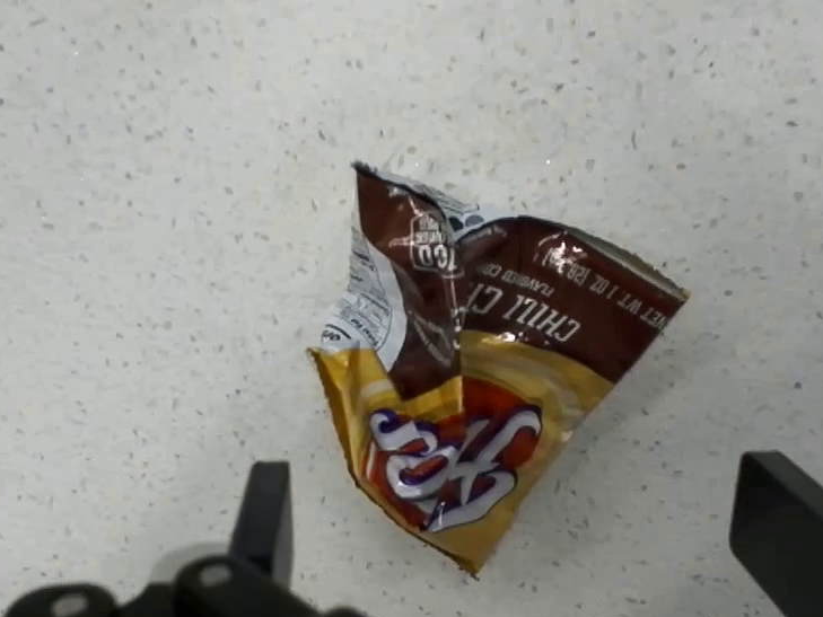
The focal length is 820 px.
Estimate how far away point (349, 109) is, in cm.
26.6
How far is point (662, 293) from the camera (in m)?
0.25
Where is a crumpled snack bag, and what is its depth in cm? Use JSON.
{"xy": [531, 372], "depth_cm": 26.9}
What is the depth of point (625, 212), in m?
0.26
